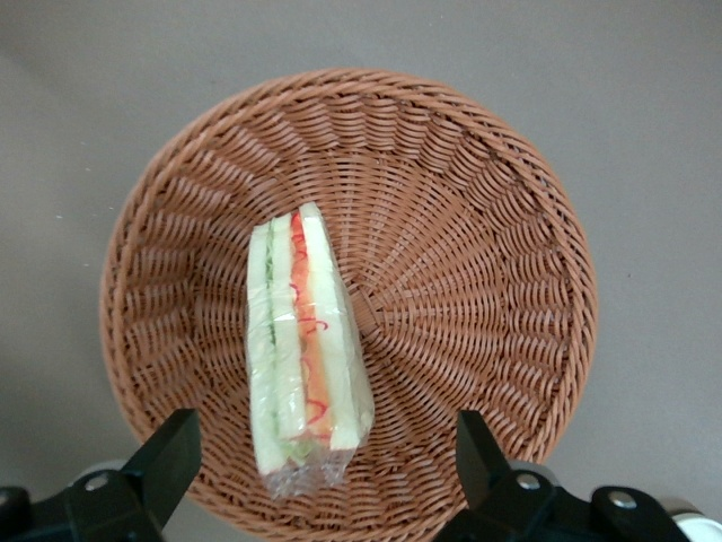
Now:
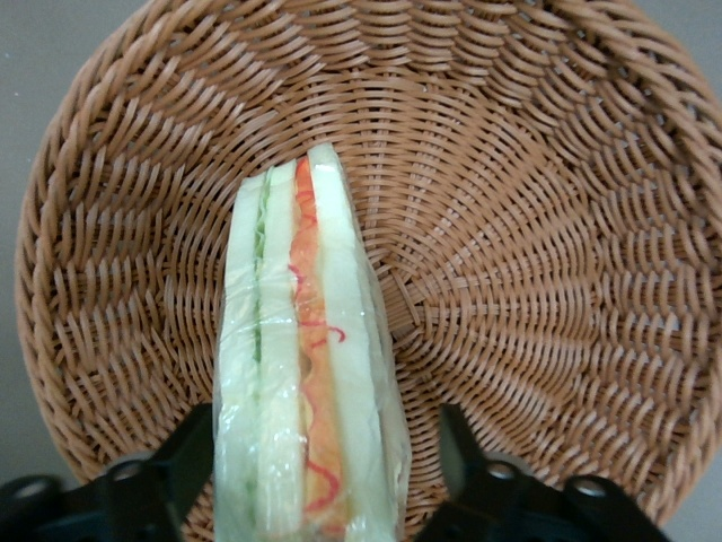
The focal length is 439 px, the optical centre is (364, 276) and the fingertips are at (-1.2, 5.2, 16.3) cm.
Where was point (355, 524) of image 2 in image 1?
[336, 431]
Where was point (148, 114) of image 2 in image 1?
[191, 186]
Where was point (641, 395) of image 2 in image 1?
[534, 368]
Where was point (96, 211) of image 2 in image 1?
[154, 252]
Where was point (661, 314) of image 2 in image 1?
[543, 310]
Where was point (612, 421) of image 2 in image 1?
[518, 388]
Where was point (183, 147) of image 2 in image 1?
[211, 205]
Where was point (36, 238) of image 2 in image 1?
[115, 270]
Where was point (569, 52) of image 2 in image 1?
[466, 143]
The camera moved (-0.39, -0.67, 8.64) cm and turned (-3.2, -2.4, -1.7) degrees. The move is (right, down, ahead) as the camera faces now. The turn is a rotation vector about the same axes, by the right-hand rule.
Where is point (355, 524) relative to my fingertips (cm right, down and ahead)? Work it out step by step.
Same point in image 1: (336, 431)
Lens distortion: small
With the camera's turn undone = (336, 431) rotated by (3.2, 2.4, 1.7) degrees = (351, 403)
Shift in y = 403 - 524 = -121 px
Pixels from centre = 403 - 276 = 127 px
Depth = (focal length * move down - pixels from centre * move ahead) / shift = (439 * (-0.67) - 127 * 8.64) / (-121) = (-294.13 - 1097.28) / (-121) = -1391.41 / (-121) = 11.5 cm
Right of the camera = (x - centre x) * depth / focal length = (355 - 364) * 11.5 / 439 = -0.2 cm
Down from the camera = (y - centre y) * depth / focal length = (524 - 276) * 11.5 / 439 = 6.5 cm
From the fingertips = (right, down, depth) - fingertips = (-0.2, 6.5, 11.5) - (-1.2, 5.2, 16.3) = (1.0, 1.3, -4.8) cm
Between the fingers? no
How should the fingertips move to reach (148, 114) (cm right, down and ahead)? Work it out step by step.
Same point in image 1: (191, 186)
Lens distortion: small
With the camera's turn undone = (191, 186) rotated by (3.2, 2.4, 1.7) degrees = (213, 157)
Shift in x = 213 - 148 = 65 px
Pixels from centre = 213 - 364 = -151 px
Depth = (focal length * move right - pixels from centre * move ahead) / shift = (439 * (-0.39) - (-151) * 8.64) / 65 = (-171.21 - (-1304.64)) / 65 = 1133.43 / 65 = 17.4 cm
Right of the camera = (x - centre x) * depth / focal length = (148 - 364) * 17.4 / 439 = -8.6 cm
Down from the camera = (y - centre y) * depth / focal length = (114 - 276) * 17.4 / 439 = -6.4 cm
From the fingertips = (right, down, depth) - fingertips = (-8.6, -6.4, 17.4) - (-1.2, 5.2, 16.3) = (-7.4, -11.6, 1.1) cm
Between the fingers? no
